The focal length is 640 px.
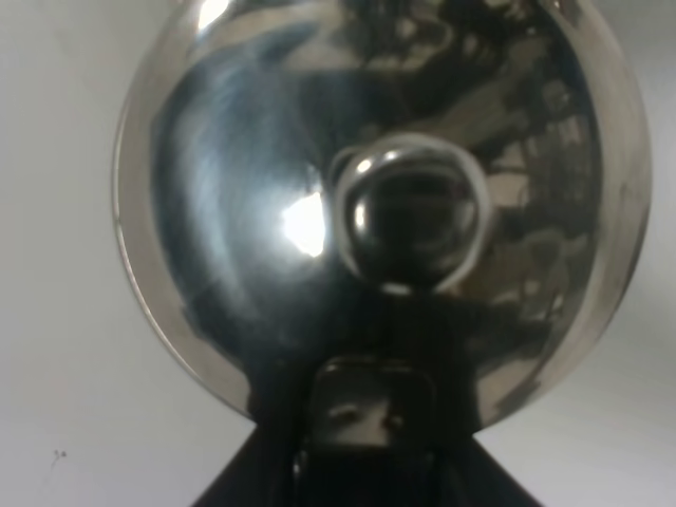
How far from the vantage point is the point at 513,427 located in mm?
257

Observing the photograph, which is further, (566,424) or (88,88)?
(88,88)

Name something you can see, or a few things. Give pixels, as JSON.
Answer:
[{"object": "lid", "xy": [244, 211]}]

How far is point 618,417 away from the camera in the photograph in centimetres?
21.7

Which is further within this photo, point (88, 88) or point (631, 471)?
point (88, 88)

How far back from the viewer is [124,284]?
0.904 ft

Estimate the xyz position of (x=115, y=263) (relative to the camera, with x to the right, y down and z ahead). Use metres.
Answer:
(-0.094, 0.005, 0.275)

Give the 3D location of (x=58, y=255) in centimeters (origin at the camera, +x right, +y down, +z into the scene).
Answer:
(-11.3, 0.1, 26.3)

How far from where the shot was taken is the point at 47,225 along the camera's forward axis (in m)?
0.263

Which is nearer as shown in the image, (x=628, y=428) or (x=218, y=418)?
(x=628, y=428)

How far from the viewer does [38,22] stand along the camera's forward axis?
0.278 meters

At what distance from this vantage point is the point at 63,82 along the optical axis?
27.9cm

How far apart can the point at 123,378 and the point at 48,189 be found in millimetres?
84

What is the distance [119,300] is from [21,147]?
7.4 cm

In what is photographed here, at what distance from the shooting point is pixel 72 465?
25.1cm

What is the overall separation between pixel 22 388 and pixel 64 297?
0.038 m

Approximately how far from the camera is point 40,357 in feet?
0.826
